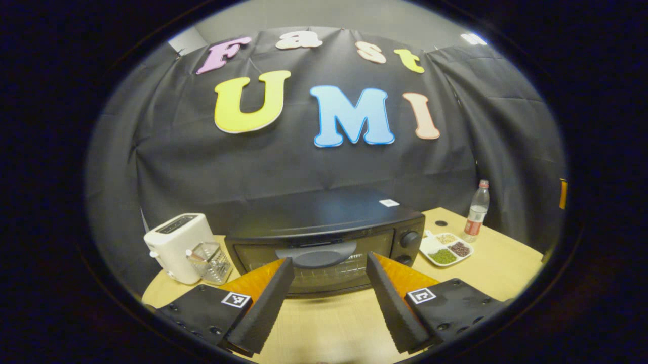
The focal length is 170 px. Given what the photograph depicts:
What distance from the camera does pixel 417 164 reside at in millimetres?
692

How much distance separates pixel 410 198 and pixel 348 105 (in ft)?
1.871

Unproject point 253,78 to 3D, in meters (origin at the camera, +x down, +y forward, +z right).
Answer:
(-0.567, 0.553, -0.334)

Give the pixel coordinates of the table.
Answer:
(496, 263)

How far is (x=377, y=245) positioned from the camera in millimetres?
249

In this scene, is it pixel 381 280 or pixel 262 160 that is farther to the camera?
pixel 262 160

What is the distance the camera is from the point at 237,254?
0.733ft

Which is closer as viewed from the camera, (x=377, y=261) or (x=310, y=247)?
(x=377, y=261)

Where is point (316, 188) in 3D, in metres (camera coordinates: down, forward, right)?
(0.018, 0.663, -0.033)

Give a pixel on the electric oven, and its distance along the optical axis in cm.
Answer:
(324, 237), 23.1 cm

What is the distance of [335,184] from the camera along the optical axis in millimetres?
671

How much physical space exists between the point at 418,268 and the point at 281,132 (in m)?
0.702

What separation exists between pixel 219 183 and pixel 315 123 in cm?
49.0

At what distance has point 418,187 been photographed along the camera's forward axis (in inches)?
27.45

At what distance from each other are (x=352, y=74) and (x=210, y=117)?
2.307 ft

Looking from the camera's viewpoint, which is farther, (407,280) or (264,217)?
(264,217)

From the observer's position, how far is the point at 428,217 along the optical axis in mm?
600

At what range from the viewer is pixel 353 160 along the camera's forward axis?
0.666 metres

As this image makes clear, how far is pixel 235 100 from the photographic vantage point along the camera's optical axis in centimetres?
54.2
